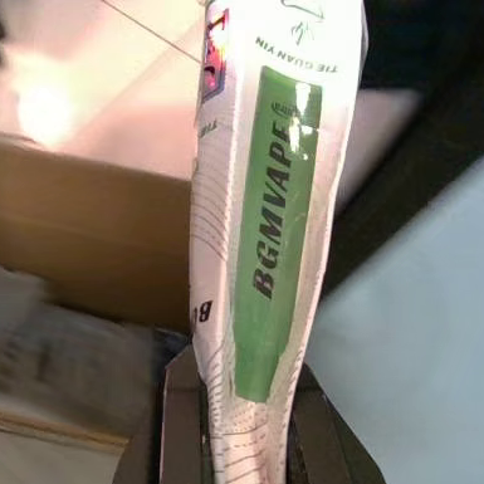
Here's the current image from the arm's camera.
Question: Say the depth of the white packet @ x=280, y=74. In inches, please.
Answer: 2.7 in

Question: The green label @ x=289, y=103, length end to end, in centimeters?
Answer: 4.4 cm

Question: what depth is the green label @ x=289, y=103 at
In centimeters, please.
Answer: 6.9 cm

